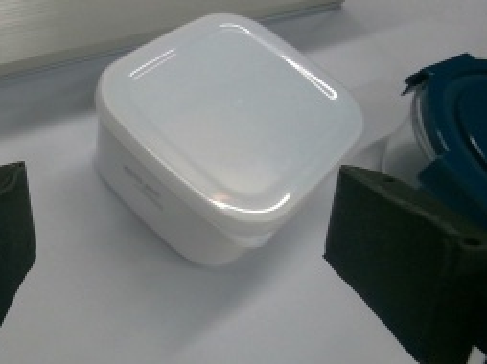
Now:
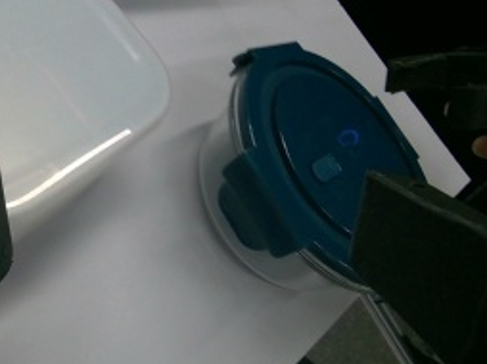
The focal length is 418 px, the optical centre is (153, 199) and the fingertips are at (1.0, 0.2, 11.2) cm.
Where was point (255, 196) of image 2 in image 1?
[456, 194]
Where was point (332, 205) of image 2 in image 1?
out of view
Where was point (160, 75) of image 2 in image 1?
[353, 105]
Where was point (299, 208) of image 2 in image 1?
out of view
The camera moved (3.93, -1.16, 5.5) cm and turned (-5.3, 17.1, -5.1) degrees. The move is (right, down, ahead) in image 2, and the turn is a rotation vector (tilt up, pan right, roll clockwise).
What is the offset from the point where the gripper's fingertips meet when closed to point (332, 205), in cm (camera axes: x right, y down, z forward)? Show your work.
Match in image 1: out of view, so can't triangulate
Depth by eye ≈ 19.8 cm
Right of the camera = (x - centre x) * depth / focal length = (332 - 153) * 19.8 / 418 = 8.5 cm
Down from the camera = (y - centre y) * depth / focal length = (205 - 199) * 19.8 / 418 = 0.3 cm
From the fingertips = (right, down, depth) - fingertips = (8.5, 0.3, 19.8) - (1.0, 0.2, 11.2) = (7.5, 0.1, 8.6) cm
Would closing now pinch that exact spot? no
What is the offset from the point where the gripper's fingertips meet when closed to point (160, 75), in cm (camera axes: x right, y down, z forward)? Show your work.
Match in image 1: (353, 105)
Lens distortion: small
Corrected for the turn = (353, 105) rotated by (5.3, -17.1, 5.1) degrees = (226, 86)
Shift in x = 226 - 160 = 66 px
Pixels from centre = 226 - 153 = 73 px
Depth = (focal length * move right - pixels from centre * move ahead) / shift = (418 * 3.93 - 73 * 5.5) / 66 = (1642.74 - 401.5) / 66 = 1241.24 / 66 = 18.8 cm
Right of the camera = (x - centre x) * depth / focal length = (160 - 153) * 18.8 / 418 = 0.3 cm
Down from the camera = (y - centre y) * depth / focal length = (75 - 199) * 18.8 / 418 = -5.6 cm
From the fingertips = (right, down, depth) - fingertips = (0.3, -5.6, 18.8) - (1.0, 0.2, 11.2) = (-0.7, -5.8, 7.6) cm
Would closing now pinch that exact spot? no
